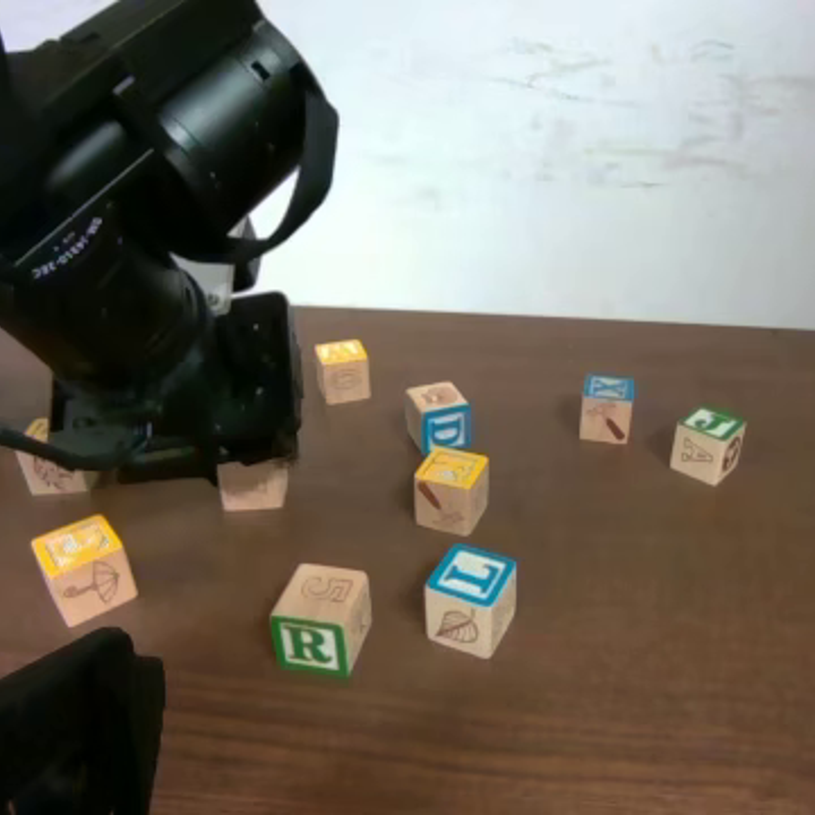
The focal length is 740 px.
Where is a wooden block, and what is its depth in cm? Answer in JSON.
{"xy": [82, 558], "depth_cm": 31.1}
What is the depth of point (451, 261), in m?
0.61
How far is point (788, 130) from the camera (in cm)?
54.1
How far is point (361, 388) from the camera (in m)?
0.49
